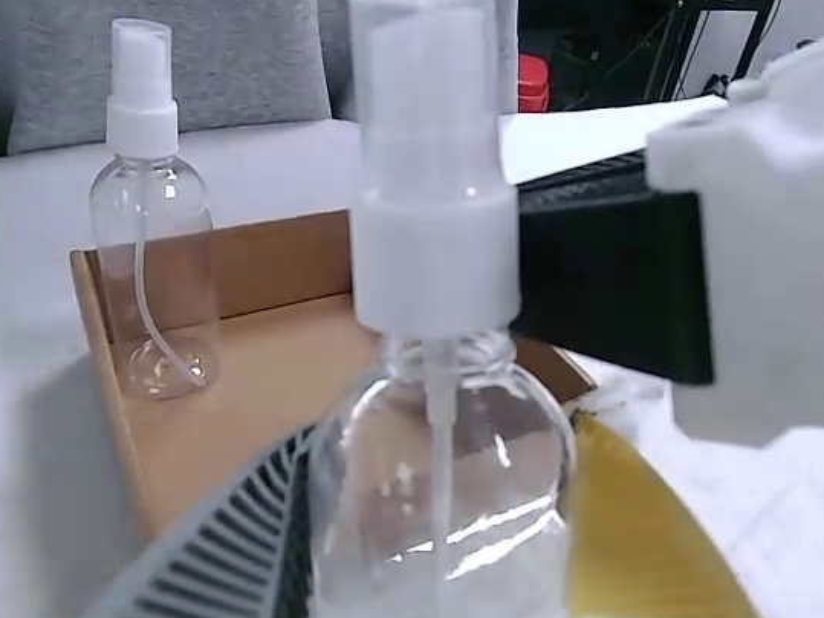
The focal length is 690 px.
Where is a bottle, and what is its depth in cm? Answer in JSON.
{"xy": [149, 198], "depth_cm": 23.5}
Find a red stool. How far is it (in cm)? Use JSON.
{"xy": [532, 68], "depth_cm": 154.7}
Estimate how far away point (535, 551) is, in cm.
12.1
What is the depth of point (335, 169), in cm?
46.5
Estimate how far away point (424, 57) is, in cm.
10.0
